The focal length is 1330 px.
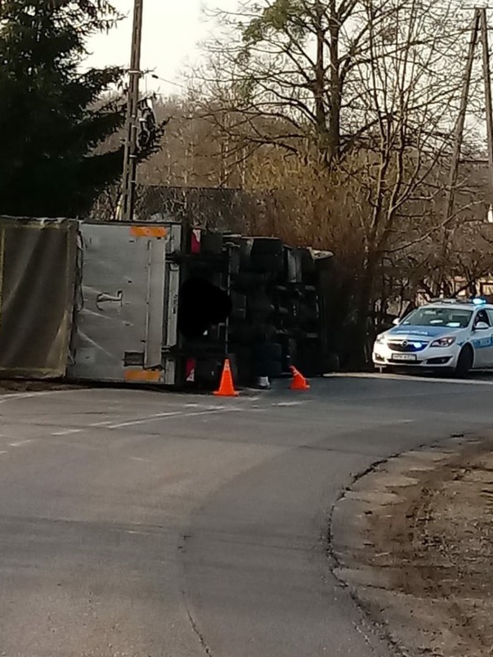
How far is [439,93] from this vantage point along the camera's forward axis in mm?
34624

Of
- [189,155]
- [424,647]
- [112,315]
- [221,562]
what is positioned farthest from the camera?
[189,155]

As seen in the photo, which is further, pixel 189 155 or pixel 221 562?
pixel 189 155

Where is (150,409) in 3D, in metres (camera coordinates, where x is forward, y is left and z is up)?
(17.69, 1.27, -1.07)

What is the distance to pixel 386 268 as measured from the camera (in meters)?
33.1

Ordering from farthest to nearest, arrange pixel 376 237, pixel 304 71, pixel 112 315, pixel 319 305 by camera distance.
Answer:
pixel 304 71 > pixel 376 237 > pixel 319 305 > pixel 112 315

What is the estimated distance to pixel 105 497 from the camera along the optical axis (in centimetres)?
1065

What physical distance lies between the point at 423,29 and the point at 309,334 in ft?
41.6

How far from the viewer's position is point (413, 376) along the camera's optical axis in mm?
27102

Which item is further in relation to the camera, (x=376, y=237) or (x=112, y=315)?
(x=376, y=237)

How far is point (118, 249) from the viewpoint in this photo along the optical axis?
20.3 meters

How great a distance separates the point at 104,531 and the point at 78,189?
68.8ft

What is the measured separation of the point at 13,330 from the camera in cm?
2064

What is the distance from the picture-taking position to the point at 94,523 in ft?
31.4

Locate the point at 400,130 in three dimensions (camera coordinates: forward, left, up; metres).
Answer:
(33.34, -3.87, 4.98)

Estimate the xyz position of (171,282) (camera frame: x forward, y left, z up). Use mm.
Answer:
(19976, 1129, 688)

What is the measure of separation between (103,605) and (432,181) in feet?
100

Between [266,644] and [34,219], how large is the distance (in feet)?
47.6

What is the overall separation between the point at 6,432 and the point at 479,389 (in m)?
11.4

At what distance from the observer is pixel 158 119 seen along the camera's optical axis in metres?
37.1

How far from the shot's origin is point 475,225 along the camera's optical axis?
39672mm

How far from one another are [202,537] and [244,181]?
94.9ft

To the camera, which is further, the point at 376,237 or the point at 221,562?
the point at 376,237
